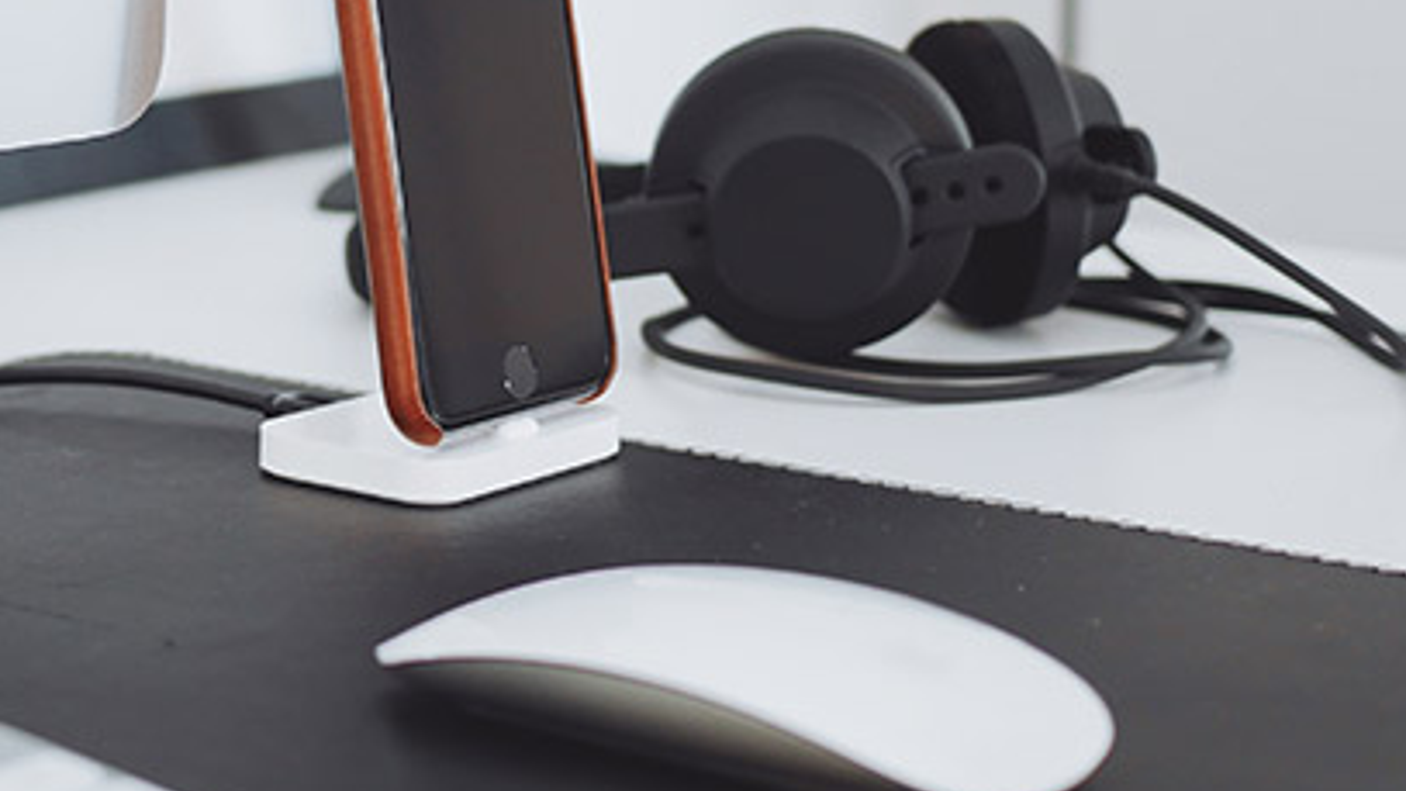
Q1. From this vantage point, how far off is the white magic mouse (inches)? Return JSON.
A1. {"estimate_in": 26}

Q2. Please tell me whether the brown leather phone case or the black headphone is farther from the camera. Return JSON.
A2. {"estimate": "black headphone"}

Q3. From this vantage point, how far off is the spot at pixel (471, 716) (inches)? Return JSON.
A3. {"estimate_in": 27}

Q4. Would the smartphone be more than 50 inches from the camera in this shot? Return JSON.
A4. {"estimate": false}

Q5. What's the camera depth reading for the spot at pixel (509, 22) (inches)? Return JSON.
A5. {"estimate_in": 33}

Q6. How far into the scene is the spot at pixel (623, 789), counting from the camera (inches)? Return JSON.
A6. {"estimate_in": 26}

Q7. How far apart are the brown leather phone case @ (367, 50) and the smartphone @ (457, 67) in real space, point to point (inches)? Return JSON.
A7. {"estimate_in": 1}

